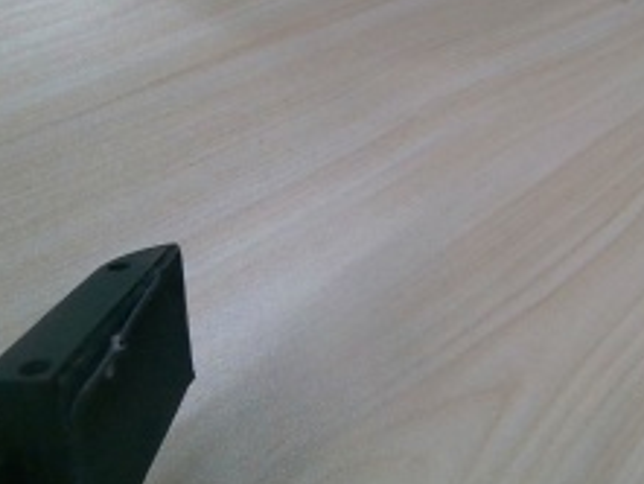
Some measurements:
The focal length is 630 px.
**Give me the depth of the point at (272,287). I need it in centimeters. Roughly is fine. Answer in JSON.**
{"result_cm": 15}

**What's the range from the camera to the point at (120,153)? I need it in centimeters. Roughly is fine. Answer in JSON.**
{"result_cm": 16}

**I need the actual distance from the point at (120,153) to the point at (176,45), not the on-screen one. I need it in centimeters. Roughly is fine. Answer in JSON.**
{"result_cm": 4}

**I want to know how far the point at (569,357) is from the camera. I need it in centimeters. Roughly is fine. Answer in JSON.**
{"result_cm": 16}

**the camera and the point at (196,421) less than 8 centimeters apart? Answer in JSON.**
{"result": false}

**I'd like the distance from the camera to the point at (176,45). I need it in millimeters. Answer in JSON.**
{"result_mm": 185}

